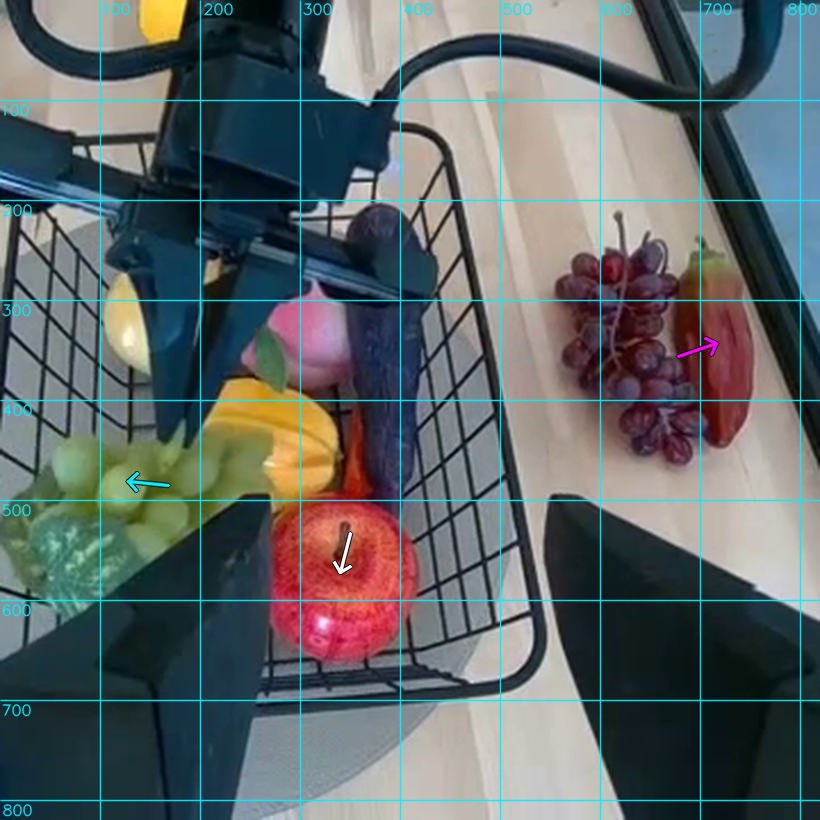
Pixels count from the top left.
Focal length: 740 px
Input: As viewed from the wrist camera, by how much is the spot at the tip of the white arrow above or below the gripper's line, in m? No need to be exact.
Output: 0.13 metres down in the tool frame.
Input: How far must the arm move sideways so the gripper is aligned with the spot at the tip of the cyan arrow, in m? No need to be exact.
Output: Looks like 0.08 metres left.
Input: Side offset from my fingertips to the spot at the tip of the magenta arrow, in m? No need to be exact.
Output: 0.23 metres right, approximately.
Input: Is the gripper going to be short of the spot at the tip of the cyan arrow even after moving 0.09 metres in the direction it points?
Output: yes
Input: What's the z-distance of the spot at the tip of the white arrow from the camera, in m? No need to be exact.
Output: 0.34 metres.
